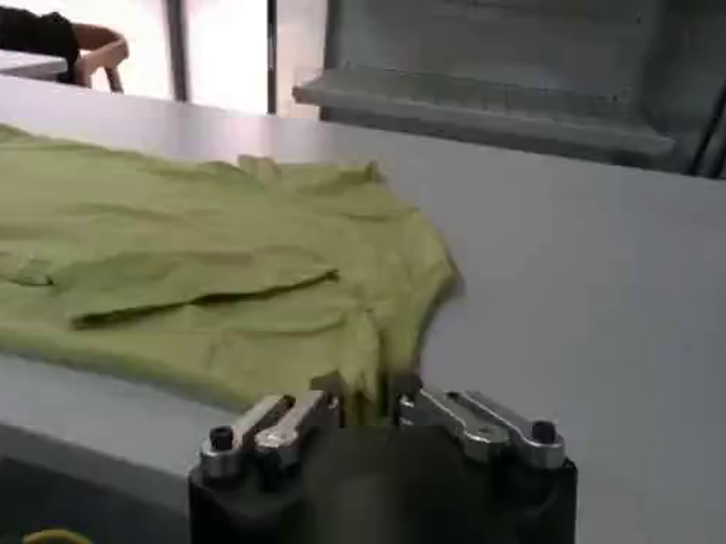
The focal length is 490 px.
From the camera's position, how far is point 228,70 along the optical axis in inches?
73.26

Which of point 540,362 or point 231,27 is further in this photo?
point 231,27

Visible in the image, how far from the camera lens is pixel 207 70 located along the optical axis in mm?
1884

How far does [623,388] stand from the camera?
26.9cm

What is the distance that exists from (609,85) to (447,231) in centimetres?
124.0

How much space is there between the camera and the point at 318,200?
0.455 m

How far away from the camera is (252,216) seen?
41.0cm

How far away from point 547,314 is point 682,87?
1347 millimetres

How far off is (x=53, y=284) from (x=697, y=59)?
5.131ft

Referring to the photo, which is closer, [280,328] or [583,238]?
[280,328]

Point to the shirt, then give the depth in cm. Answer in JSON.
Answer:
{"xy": [157, 265], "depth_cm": 31.1}

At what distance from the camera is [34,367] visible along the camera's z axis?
0.242m

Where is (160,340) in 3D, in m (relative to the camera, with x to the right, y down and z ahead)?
(-0.107, 0.036, 0.256)

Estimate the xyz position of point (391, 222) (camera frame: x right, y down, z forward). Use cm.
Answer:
(2.4, -4.2, 42.4)

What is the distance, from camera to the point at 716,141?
3.246ft

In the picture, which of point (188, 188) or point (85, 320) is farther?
point (188, 188)

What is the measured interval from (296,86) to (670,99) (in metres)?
1.014

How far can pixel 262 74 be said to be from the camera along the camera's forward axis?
1.825 meters
